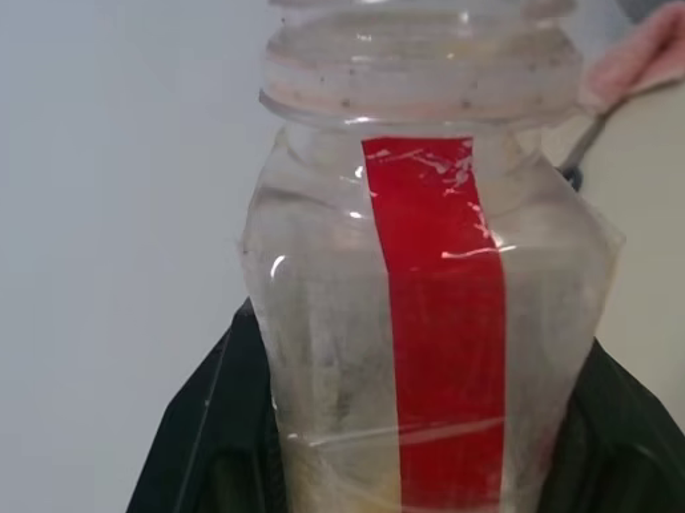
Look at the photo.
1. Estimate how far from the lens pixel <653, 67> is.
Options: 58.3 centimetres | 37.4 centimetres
58.3 centimetres
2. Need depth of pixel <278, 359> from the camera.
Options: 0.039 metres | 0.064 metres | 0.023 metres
0.064 metres
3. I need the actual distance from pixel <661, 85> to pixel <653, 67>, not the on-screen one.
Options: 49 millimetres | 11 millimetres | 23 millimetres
23 millimetres
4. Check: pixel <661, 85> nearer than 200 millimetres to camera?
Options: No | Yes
No
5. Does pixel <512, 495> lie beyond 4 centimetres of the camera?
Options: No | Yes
Yes
